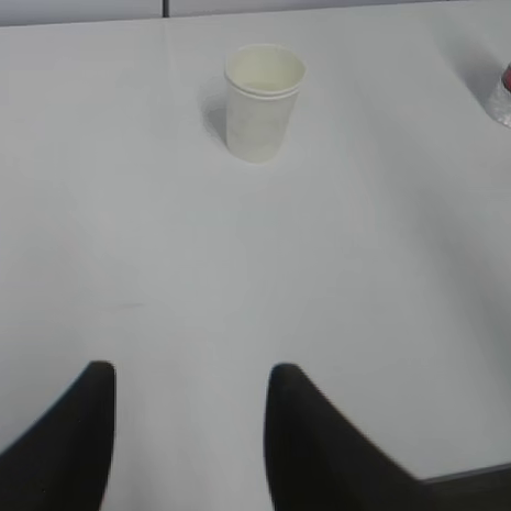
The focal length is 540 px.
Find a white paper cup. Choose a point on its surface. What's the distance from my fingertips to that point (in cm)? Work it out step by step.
Where the fingertips would meet: at (197, 405), depth ≈ 12.0 cm
White paper cup: at (263, 101), depth ≈ 44.6 cm
Ahead = object depth − fingertip depth = 44.6 − 12.0 = 32.6 cm
Right of the fingertips ≈ 6.1 cm
Down from the fingertips ≈ -15.4 cm
Distance = √(ahead² + right² + down²) = √(32.6² + 6.1² + (-15.4)²) = 36.6 cm
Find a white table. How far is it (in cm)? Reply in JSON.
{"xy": [0, 220], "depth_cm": 45.6}
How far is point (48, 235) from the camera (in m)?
0.447
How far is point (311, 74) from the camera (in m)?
0.603
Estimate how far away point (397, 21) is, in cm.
67.6
